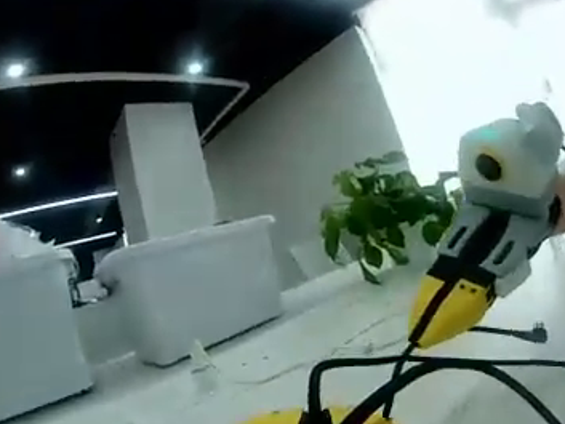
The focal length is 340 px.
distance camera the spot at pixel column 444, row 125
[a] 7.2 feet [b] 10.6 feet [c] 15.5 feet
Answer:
a
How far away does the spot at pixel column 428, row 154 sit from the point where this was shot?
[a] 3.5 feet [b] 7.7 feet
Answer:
b
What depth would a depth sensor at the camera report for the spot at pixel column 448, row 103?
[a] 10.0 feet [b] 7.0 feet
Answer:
b
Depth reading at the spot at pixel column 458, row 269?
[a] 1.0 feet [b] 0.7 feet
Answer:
b
